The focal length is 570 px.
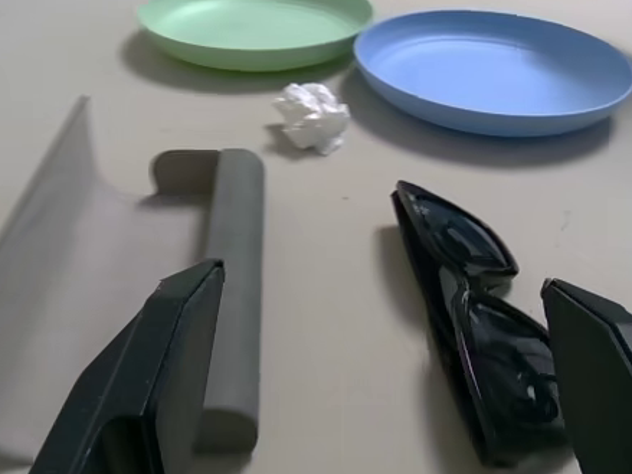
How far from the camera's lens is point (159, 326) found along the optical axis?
96 mm

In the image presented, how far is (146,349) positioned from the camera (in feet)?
0.30

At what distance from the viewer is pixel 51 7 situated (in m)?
0.55

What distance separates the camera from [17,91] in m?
0.41

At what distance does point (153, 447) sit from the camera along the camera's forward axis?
8.1 cm

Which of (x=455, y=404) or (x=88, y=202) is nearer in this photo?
(x=455, y=404)

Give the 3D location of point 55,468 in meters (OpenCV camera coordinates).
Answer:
(-0.033, 0.029, 0.070)

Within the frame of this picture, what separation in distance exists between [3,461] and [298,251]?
148mm

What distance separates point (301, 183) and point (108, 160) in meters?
0.12

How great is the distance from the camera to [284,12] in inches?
20.67

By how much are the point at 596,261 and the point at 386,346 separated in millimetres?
123

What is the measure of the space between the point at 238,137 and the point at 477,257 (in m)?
0.18

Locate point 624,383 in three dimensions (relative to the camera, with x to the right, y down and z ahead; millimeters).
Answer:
(50, 24, 88)

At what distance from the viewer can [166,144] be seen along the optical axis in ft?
1.16

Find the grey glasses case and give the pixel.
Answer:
(115, 273)

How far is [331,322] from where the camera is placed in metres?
0.24

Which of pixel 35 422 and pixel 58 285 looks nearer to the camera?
pixel 35 422

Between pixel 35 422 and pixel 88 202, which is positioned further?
pixel 88 202
